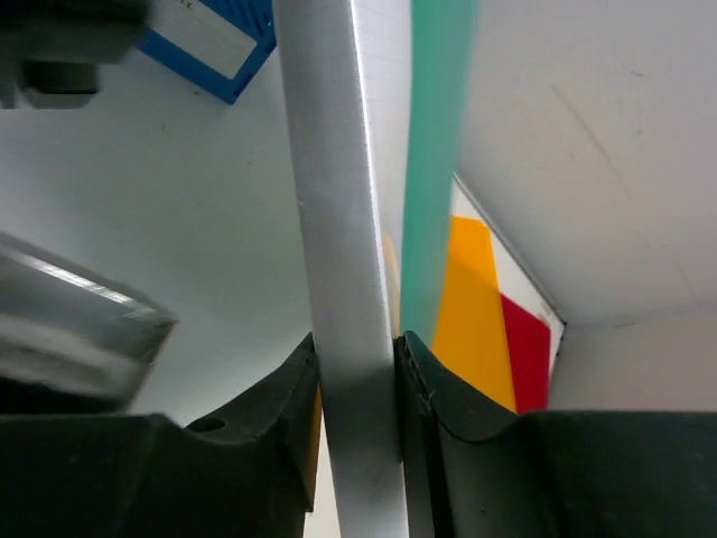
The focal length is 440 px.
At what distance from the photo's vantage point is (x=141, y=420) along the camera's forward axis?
3.4 cm

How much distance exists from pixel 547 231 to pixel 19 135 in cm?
59.2

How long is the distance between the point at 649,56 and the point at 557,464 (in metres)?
0.536

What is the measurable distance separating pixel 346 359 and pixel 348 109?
6.6 centimetres

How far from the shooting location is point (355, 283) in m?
0.118

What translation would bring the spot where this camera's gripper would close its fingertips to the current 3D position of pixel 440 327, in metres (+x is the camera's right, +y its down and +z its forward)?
(0.085, 0.037, 0.326)

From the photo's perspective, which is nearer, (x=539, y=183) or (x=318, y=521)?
(x=318, y=521)

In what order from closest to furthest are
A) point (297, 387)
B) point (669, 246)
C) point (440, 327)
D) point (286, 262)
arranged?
point (297, 387) < point (286, 262) < point (440, 327) < point (669, 246)

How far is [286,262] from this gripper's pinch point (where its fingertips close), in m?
0.245

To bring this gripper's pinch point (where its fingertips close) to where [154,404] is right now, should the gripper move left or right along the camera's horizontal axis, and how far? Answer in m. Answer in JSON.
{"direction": "left", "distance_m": 0.140}

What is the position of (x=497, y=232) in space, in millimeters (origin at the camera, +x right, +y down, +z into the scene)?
(192, -56, 630)

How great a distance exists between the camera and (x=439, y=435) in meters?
0.067

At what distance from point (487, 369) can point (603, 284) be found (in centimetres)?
26.6

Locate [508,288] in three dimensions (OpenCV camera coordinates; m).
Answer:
(0.192, 0.022, 0.588)

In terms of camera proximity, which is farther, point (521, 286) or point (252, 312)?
point (521, 286)

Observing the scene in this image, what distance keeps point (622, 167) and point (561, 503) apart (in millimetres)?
587

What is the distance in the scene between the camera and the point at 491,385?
20.03 inches

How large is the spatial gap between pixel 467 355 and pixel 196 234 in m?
0.315

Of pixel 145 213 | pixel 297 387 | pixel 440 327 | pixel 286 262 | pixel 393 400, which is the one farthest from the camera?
pixel 440 327

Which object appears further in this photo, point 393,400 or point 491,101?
point 491,101

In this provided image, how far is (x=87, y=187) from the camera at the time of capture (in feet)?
0.984

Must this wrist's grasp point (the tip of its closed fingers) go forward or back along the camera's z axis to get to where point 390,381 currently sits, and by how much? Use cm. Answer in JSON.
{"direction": "back", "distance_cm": 2.5}

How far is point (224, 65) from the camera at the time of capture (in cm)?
34.2

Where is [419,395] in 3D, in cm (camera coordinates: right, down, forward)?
(1.1, 2.5, 9.1)

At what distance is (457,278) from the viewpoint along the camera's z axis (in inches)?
20.14

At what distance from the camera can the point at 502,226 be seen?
0.645m

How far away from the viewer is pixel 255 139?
1.285 feet
